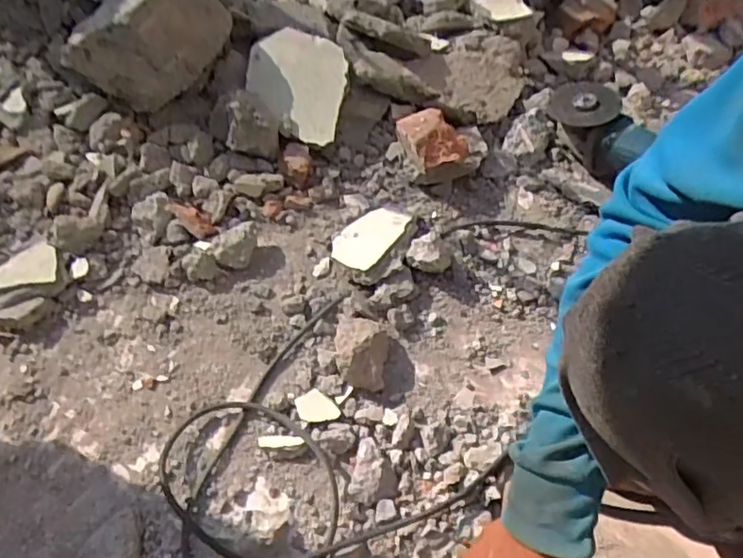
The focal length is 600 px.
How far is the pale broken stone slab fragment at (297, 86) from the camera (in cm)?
78.1
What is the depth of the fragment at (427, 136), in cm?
76.3
